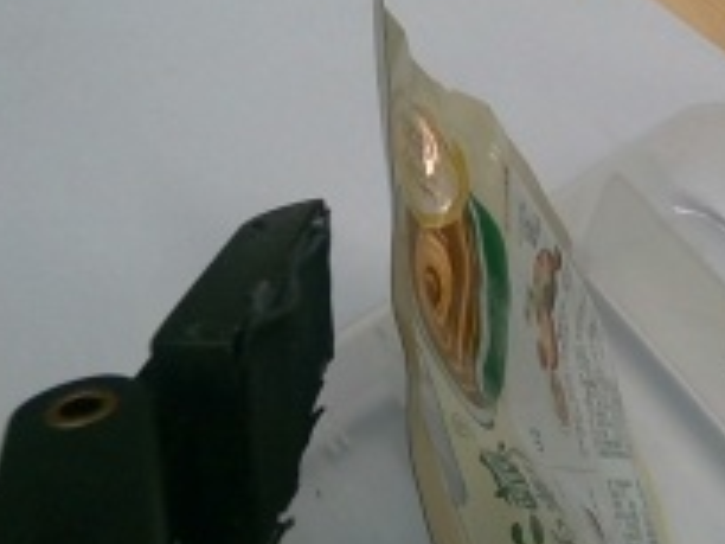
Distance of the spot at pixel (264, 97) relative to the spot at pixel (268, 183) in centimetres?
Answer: Roughly 4.1cm.
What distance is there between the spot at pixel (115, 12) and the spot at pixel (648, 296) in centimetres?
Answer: approx 25.3cm
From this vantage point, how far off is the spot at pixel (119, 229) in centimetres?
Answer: I'd estimate 29.6cm.
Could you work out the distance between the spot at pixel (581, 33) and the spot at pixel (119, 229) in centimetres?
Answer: Straight line: 19.8cm.
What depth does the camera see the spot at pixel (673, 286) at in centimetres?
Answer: Roughly 24.8cm from the viewpoint.
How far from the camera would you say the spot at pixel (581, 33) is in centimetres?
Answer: I'd estimate 30.8cm.
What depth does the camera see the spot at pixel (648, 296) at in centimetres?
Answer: It's about 25.0cm away.
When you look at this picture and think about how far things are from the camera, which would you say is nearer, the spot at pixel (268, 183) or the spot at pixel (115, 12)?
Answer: The spot at pixel (268, 183) is nearer the lens.
